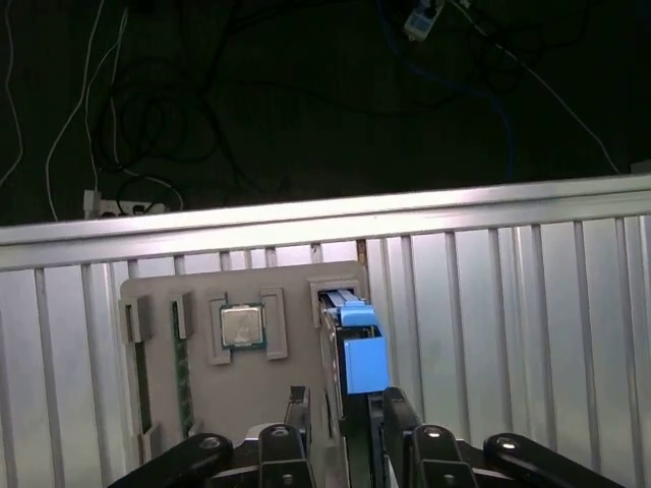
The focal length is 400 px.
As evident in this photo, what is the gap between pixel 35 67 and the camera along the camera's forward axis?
45.90 inches

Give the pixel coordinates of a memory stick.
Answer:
(181, 356)

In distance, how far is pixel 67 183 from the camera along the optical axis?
1166mm

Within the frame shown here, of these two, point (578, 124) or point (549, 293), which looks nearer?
point (549, 293)

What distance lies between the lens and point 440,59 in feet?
3.887

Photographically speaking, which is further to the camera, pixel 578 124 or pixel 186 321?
pixel 578 124

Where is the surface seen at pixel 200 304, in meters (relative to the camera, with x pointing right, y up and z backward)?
(-0.104, -0.046, -0.337)

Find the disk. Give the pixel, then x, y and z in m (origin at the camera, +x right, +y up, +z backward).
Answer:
(345, 337), at (0.010, -0.043, -0.197)

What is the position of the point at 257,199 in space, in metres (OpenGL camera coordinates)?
(-0.197, 0.144, -1.171)

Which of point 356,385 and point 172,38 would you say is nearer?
point 356,385

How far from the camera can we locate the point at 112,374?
345 millimetres

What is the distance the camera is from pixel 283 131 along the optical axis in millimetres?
1171

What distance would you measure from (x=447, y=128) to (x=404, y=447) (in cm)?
120.1

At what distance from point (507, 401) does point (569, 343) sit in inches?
3.05

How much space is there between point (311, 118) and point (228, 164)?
0.277m

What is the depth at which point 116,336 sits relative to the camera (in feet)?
1.133

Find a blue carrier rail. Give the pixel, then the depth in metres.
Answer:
(364, 360), 0.195 metres

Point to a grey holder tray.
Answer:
[295,295]

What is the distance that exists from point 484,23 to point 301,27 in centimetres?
54.5

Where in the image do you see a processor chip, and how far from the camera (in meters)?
[242, 327], 0.330 meters

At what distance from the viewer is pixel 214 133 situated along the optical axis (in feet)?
3.828

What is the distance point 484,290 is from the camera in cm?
35.9
